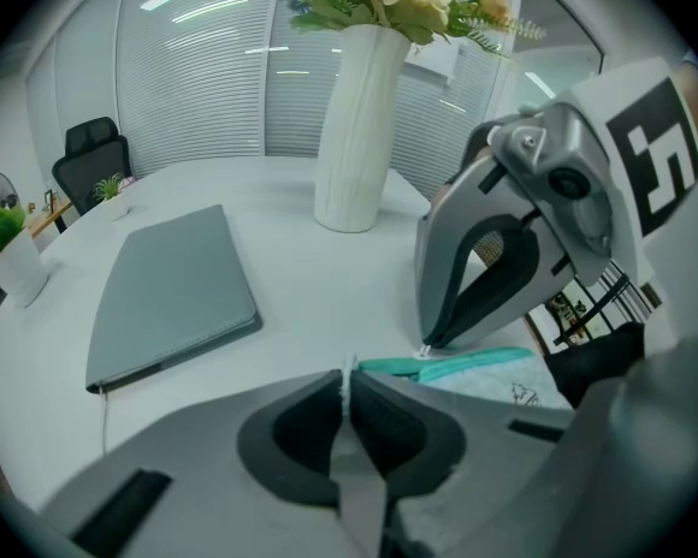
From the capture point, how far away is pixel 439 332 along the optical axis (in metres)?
0.106

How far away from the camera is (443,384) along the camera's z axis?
10.4 centimetres

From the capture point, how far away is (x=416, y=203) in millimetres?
372

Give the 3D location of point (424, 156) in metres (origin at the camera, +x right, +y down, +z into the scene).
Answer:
(0.384, -0.625, 0.789)

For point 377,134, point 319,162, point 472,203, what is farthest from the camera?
point 319,162

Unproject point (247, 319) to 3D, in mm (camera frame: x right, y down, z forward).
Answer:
(-65, 26, 106)

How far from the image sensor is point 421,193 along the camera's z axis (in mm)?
915

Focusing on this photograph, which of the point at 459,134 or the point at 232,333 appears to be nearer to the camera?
the point at 232,333

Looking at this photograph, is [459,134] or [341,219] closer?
[341,219]

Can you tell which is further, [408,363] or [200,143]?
[200,143]

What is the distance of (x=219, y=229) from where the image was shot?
17.7 centimetres

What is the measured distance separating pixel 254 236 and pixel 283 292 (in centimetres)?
10.1

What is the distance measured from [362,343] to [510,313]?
0.099 m

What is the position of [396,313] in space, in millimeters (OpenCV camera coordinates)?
(40, 29, 149)

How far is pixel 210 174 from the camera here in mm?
389

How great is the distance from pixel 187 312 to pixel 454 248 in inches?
6.79

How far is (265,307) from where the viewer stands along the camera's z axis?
0.440 ft

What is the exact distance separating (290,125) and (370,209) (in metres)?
0.856

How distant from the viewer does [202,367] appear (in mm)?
91

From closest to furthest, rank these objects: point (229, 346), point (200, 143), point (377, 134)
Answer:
point (229, 346)
point (377, 134)
point (200, 143)

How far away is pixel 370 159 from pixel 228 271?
7.09 inches

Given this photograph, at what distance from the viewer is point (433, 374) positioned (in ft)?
0.314

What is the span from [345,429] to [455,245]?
0.131 meters
